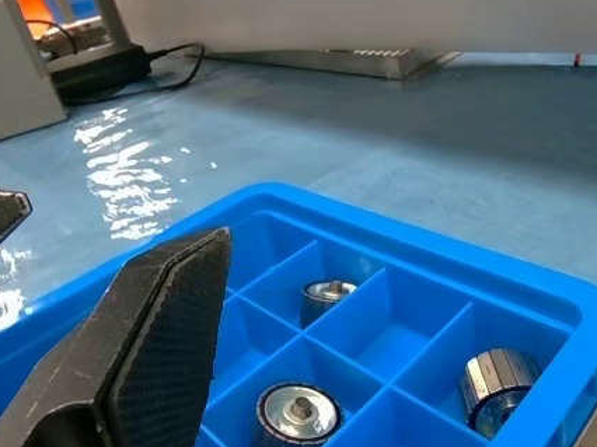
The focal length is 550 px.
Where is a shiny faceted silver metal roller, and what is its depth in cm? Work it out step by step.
Pixel: (498, 377)
Opposite edges: (467, 417), (517, 351)
Apparent size = sqrt((517 - 467)**2 + (417 - 351)**2) = 83 px
Physical size ~ 3.0 cm
Depth = focal length * physical size / apparent size = 550 * 3.0 / 83 = 19.9 cm
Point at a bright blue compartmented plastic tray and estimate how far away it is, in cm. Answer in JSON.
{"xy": [436, 300], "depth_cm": 24.5}
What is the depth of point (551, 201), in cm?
36.0
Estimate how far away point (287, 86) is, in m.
0.719
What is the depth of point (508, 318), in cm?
22.0
